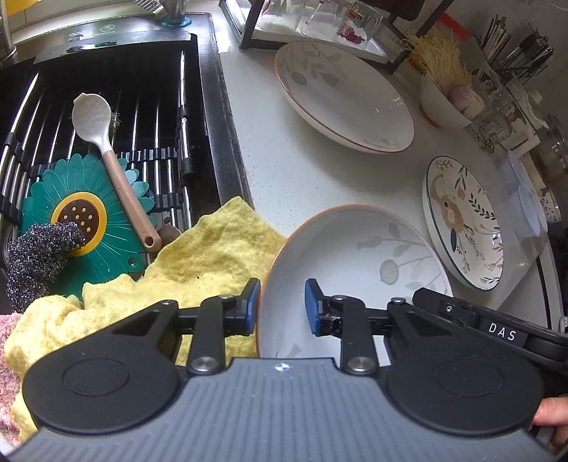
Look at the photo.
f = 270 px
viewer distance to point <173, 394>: 1.8 inches
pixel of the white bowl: <443, 103>
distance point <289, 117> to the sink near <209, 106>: 3.3 inches
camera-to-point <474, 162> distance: 16.3 inches
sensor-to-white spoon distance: 9.2 inches
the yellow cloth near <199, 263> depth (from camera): 7.7 inches
